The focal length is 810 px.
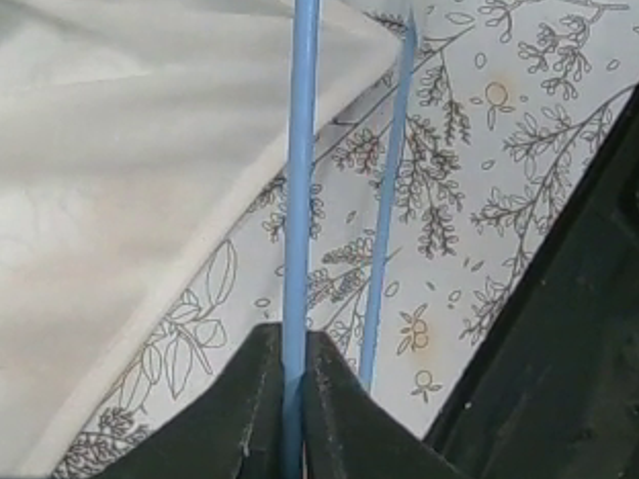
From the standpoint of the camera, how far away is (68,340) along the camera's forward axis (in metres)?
0.22

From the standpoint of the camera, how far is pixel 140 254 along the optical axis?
23.6 cm

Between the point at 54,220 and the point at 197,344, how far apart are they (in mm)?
55

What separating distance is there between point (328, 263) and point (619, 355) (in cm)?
11.7

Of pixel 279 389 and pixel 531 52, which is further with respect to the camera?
pixel 531 52

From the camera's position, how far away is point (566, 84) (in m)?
0.31

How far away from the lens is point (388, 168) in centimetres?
27.3

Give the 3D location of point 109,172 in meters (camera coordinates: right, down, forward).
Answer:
(-0.062, -0.020, 0.237)

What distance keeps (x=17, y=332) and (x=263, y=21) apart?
0.13 meters

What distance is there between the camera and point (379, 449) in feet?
0.29

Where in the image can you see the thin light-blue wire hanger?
(310, 21)

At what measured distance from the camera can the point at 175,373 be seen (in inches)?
9.15

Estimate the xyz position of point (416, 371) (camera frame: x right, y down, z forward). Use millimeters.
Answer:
(31, 43, 261)

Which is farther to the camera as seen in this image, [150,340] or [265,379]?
[150,340]

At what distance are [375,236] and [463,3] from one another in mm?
99

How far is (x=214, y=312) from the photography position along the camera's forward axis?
240mm

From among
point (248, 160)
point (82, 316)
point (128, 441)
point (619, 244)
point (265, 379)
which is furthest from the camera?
point (619, 244)

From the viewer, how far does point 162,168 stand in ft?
0.80
